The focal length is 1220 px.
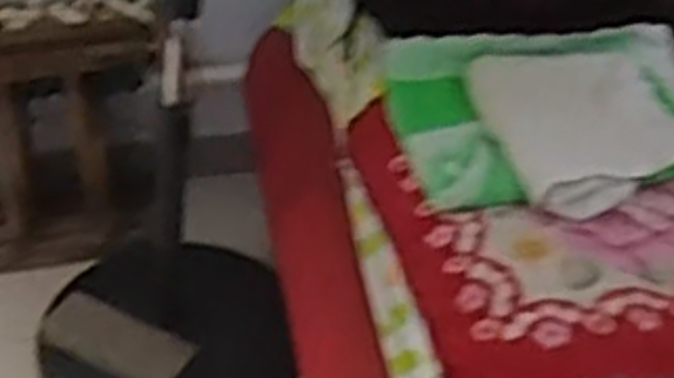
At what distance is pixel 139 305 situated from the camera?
194.3 cm

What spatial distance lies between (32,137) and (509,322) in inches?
38.23

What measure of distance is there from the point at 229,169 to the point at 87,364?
428 millimetres

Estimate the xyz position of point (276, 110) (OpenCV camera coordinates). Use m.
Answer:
(-0.093, -0.121, 1.871)

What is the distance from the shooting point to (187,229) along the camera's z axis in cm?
192.1

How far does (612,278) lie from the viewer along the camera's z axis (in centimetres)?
114.5

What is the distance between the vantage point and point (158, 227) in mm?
1901

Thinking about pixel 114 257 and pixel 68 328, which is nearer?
pixel 68 328

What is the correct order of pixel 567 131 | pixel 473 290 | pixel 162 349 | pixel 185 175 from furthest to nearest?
pixel 185 175
pixel 162 349
pixel 567 131
pixel 473 290

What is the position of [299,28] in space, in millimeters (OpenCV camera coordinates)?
(-57, -243, 1842)

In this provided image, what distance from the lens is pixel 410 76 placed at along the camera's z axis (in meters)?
1.373

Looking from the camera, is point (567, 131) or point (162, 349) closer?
point (567, 131)

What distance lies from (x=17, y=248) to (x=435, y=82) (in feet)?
2.855

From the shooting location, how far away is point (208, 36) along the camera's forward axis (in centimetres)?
181.6

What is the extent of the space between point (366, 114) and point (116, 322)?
0.509 m

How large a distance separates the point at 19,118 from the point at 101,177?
15.4 centimetres

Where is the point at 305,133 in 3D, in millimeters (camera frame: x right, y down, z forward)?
(-46, -82, 1788)

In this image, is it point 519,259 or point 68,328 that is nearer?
point 519,259

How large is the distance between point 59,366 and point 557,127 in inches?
32.18

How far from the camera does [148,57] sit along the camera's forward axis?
5.912 feet

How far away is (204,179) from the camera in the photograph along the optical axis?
6.349 ft

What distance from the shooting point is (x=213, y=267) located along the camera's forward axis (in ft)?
6.343

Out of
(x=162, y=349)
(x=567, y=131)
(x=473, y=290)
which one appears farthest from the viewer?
(x=162, y=349)
